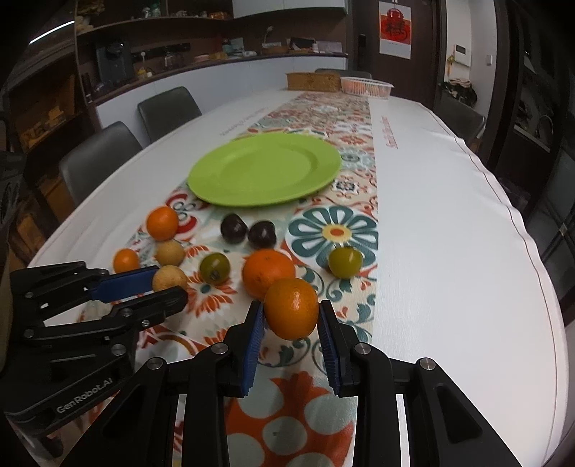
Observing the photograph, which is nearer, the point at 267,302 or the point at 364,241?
the point at 267,302

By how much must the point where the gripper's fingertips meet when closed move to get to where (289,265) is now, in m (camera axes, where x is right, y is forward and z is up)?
(-0.002, 0.034, 0.023)

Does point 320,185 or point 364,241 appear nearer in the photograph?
point 364,241

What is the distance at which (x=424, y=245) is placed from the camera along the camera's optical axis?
204 millimetres

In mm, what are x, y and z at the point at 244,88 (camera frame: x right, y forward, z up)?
(-412, 1580, 1417)

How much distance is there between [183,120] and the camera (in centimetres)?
98.2

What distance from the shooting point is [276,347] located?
14.7 centimetres

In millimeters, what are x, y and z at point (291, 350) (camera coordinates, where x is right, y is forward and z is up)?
(0, 145, -73)

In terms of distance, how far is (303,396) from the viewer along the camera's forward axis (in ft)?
0.400

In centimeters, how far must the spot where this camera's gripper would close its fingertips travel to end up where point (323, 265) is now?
7.4

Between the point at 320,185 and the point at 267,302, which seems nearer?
the point at 267,302

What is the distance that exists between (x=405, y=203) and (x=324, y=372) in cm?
22.0

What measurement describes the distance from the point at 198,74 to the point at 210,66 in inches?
6.13

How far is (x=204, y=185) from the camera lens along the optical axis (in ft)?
0.886

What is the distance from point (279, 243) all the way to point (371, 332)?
0.117 metres

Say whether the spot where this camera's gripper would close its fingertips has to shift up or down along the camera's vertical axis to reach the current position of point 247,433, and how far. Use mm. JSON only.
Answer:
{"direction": "down", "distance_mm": 84}

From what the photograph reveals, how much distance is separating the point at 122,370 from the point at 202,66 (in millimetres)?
1737

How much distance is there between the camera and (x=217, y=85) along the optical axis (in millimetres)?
1256

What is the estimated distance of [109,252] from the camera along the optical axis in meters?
0.222

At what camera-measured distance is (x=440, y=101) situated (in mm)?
1462

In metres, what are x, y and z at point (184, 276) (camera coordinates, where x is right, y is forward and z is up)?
(-0.074, 0.141, -0.020)

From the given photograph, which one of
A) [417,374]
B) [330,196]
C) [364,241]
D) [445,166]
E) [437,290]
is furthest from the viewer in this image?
[445,166]

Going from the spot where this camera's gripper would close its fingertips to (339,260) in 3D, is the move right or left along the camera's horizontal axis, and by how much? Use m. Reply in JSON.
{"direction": "right", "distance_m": 0.038}

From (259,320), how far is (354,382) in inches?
2.22

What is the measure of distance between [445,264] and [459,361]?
10.1cm

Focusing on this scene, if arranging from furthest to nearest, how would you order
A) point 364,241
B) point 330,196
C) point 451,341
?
point 330,196
point 364,241
point 451,341

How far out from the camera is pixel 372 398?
0.052 meters
